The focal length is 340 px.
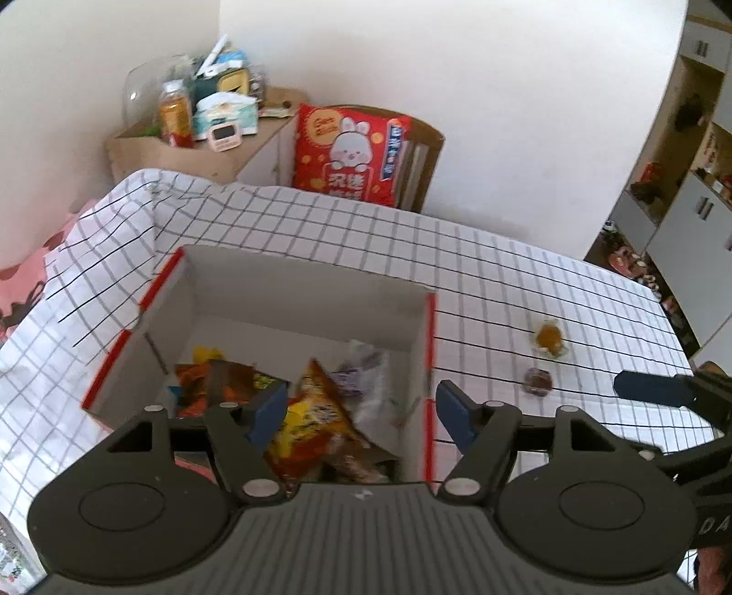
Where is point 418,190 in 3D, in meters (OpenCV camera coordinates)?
(0.192, -0.396, 1.133)

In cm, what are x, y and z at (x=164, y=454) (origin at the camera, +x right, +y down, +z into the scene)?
(-4.7, 3.6, 6.6)

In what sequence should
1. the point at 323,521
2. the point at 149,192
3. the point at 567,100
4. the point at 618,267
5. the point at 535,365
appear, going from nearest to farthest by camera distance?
the point at 323,521 → the point at 535,365 → the point at 149,192 → the point at 567,100 → the point at 618,267

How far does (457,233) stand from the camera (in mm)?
599

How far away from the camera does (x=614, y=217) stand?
94.56 inches

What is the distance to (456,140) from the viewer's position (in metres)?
1.062

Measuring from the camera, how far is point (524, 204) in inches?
47.03

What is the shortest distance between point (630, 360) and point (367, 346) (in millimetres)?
466

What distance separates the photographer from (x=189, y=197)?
548 millimetres

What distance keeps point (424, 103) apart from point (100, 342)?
3.609 feet

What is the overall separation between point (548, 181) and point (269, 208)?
106.0 cm

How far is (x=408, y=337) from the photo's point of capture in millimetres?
382

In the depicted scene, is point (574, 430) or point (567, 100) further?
point (567, 100)

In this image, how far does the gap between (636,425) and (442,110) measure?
104.8 cm

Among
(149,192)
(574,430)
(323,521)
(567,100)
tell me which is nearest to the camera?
(323,521)

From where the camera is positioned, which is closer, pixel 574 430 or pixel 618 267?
pixel 574 430

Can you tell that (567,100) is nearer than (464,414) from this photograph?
No

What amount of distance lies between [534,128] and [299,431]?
119.7 centimetres

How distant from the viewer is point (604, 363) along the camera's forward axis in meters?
0.439

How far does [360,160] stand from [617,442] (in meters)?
1.049

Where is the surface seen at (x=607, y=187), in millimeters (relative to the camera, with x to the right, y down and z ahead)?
(981, -471, 1056)

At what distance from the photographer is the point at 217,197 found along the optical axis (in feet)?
1.814

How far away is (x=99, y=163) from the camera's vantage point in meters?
0.545
